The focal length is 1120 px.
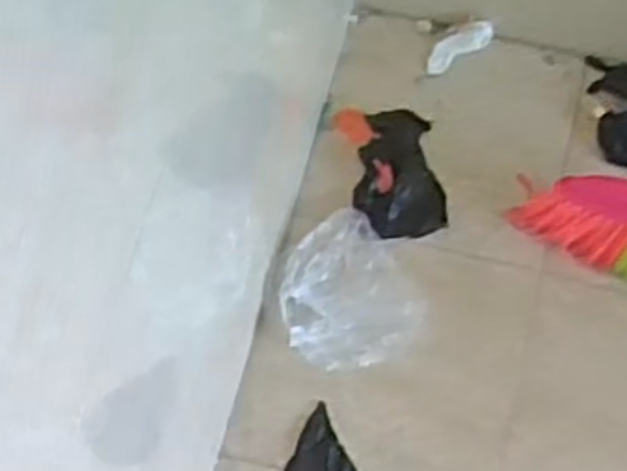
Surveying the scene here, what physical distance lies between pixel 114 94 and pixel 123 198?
81 mm

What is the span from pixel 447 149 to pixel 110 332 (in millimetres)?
877

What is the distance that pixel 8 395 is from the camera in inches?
20.73

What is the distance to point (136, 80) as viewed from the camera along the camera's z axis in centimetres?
62.5

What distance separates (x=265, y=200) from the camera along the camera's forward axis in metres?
1.389

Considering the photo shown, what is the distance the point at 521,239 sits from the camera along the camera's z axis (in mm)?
1396

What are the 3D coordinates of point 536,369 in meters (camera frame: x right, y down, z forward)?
(0.258, 0.155, 1.288)

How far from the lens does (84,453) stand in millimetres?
681

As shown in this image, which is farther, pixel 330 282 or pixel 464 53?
pixel 464 53

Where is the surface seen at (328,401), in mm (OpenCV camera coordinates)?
(17, 188, 1258)

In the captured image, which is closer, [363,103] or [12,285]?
[12,285]

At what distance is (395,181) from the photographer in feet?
4.670

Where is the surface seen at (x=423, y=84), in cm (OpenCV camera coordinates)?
(15.0, -20.5, 155.0)

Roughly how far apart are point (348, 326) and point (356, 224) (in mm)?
134

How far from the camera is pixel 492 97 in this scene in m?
1.555

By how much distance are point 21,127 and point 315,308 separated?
0.829m

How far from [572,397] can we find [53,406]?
0.806 meters

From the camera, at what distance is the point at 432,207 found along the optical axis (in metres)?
1.407

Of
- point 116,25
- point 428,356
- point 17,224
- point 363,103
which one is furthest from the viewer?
point 363,103

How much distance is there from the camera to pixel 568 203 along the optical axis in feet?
4.491

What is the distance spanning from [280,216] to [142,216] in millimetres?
695

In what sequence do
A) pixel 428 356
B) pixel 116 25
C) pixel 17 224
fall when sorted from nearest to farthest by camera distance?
pixel 17 224
pixel 116 25
pixel 428 356

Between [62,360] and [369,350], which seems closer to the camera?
[62,360]
